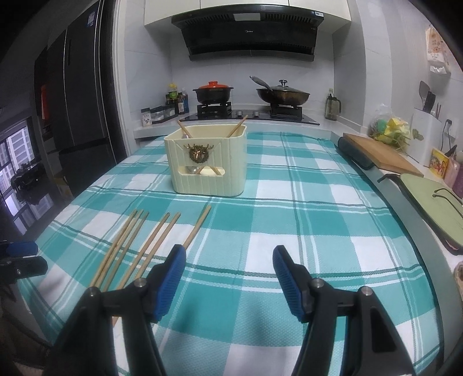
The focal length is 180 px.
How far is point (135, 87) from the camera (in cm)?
75.8
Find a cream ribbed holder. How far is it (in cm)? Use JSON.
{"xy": [227, 153], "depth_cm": 31.0}
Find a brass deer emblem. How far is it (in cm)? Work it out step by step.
Pixel: (198, 153)
Edges: (199, 145), (199, 163)
Size in the image = 163 − 145 = 18 px
Real size ≈ 3.4 cm
Distance = focal length × real size ÷ size in the image = 180 × 3.4 ÷ 18 = 34.0 cm
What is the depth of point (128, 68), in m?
0.650
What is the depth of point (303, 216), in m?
0.302
